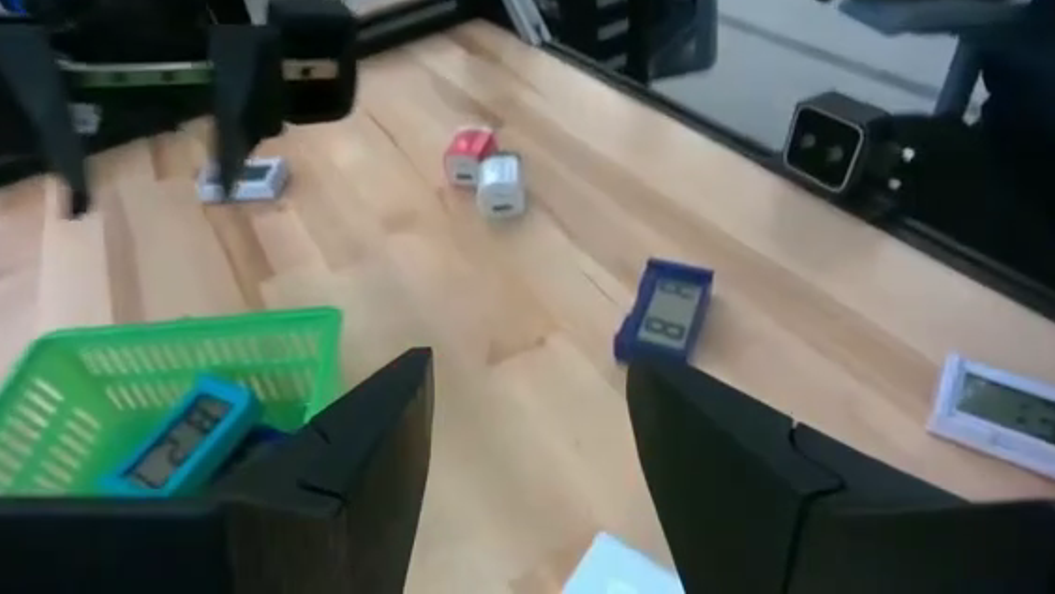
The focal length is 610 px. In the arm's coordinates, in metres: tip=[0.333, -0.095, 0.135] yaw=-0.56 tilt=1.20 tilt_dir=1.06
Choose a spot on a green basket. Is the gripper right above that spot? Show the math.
Green basket: at (94, 386)
Where the gripper would land: below the image
Error right in the image ≈ -0.216 m
Error up in the image ≈ 0.109 m
Image right, in the arm's axes = (cos(yaw), sin(yaw)) = (cos(-0.56), sin(-0.56)) = (0.847, -0.531)
Image up, in the arm's axes = (-sin(yaw), cos(yaw)) = (0.531, 0.847)
Move = error right × image right + error up × image up = -0.216 × (0.847, -0.531) + 0.109 × (0.531, 0.847) = (-0.125, 0.207) m
Target = tip + move = (0.333, -0.095) + (-0.125, 0.207) = (0.208, 0.112) m
Distance to move = √((-0.125)² + 0.207²) = 0.242 m
Lined up (within 0.02 m)? 0.242 ≥ 0.02, so no
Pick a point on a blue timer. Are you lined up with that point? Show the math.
Blue timer: at (182, 454)
Where the gripper would land: below the image
Error right in the image ≈ -0.154 m
Error up in the image ≈ 0.067 m
Image right, in the arm's axes = (cos(yaw), sin(yaw)) = (cos(-0.56), sin(-0.56)) = (0.847, -0.531)
Image up, in the arm's axes = (-sin(yaw), cos(yaw)) = (0.531, 0.847)
Move = error right × image right + error up × image up = -0.154 × (0.847, -0.531) + 0.067 × (0.531, 0.847) = (-0.095, 0.139) m
Target = tip + move = (0.333, -0.095) + (-0.095, 0.139) = (0.238, 0.044) m
Distance to move = √((-0.095)² + 0.139²) = 0.168 m
Lined up (within 0.02 m)? 0.168 ≥ 0.02, so no
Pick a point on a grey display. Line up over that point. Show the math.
Grey display: at (669, 313)
Where the gripper would land: below the image
Error right in the image ≈ 0.062 m
Error up in the image ≈ 0.134 m
Image right, in the arm's axes = (cos(yaw), sin(yaw)) = (cos(-0.56), sin(-0.56)) = (0.847, -0.531)
Image up, in the arm's axes = (-sin(yaw), cos(yaw)) = (0.531, 0.847)
Move = error right × image right + error up × image up = 0.062 × (0.847, -0.531) + 0.134 × (0.531, 0.847) = (0.124, 0.081) m
Target = tip + move = (0.333, -0.095) + (0.124, 0.081) = (0.457, -0.014) m
Distance to move = √(0.124² + 0.081²) = 0.148 m
Lined up before the move (within 0.02 m)? 0.148 ≥ 0.02, so no
